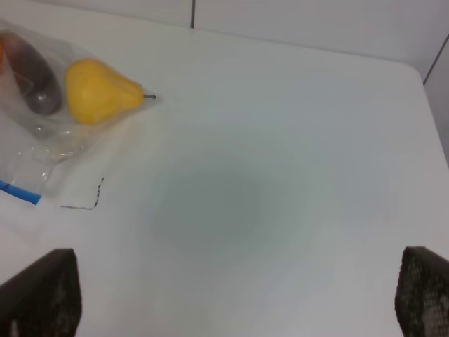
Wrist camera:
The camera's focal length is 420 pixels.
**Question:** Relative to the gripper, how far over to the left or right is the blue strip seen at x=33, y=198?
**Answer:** 19.3 centimetres left.

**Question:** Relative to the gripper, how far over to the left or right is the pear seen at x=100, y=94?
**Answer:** 14.8 centimetres left.

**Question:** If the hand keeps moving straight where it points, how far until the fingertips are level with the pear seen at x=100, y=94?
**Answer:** 40.1 centimetres.

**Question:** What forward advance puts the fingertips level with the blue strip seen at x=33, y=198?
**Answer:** 28.4 centimetres.

